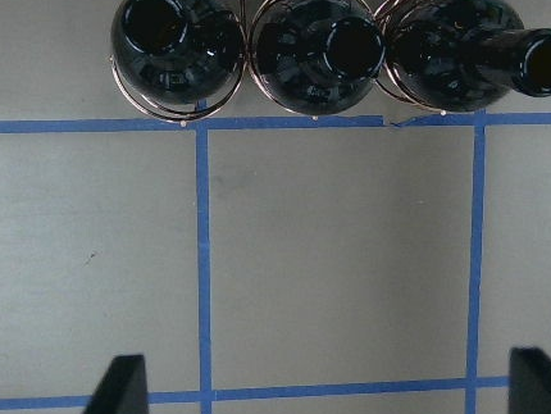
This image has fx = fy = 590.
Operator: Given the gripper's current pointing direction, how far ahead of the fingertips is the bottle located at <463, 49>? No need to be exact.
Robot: about 7in
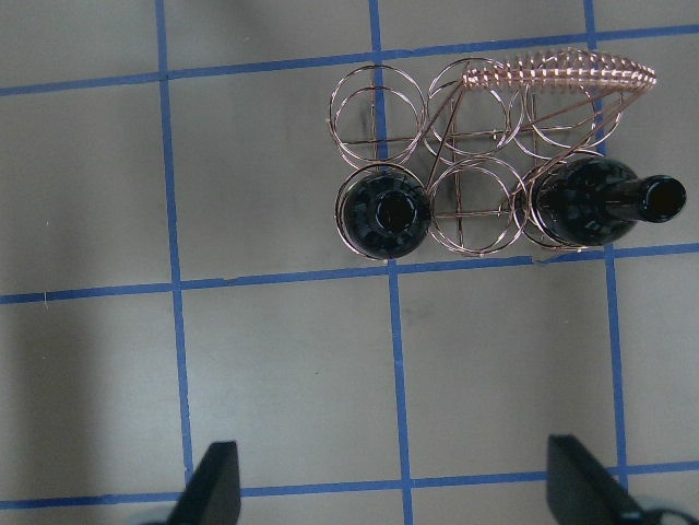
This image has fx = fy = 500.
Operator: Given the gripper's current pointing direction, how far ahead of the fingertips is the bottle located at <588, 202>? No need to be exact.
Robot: about 9in
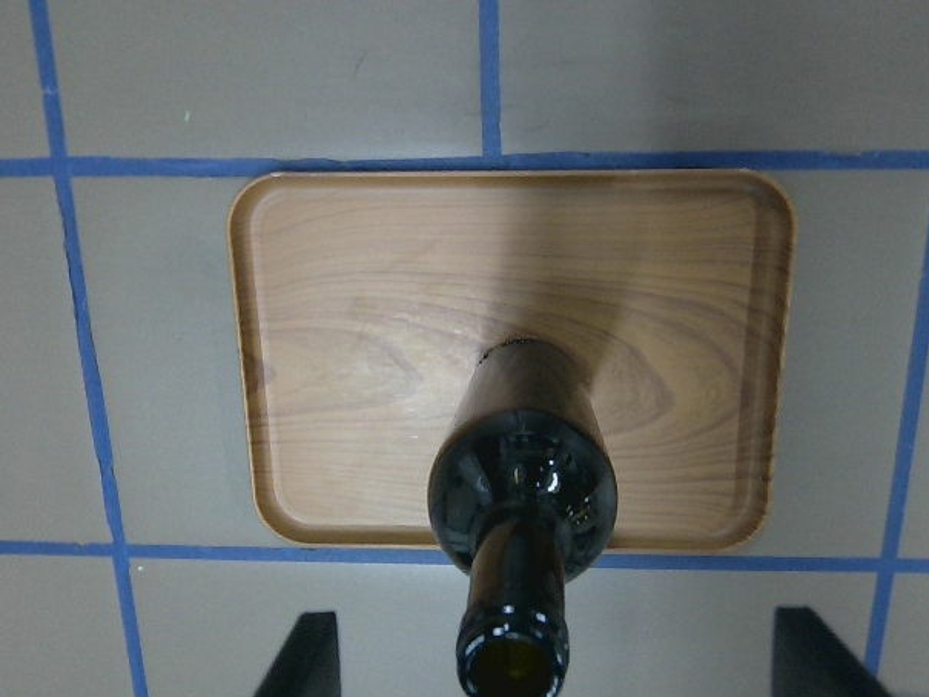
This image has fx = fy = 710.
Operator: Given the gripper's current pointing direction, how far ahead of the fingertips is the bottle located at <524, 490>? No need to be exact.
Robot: about 3in
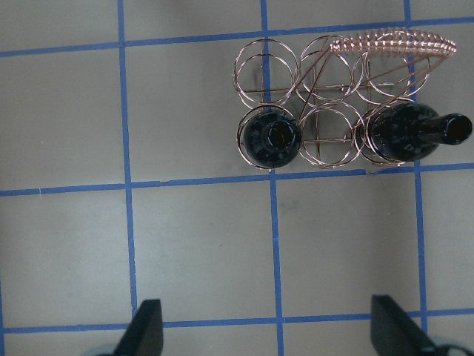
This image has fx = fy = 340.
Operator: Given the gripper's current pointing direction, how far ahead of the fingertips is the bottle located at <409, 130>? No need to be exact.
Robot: about 10in
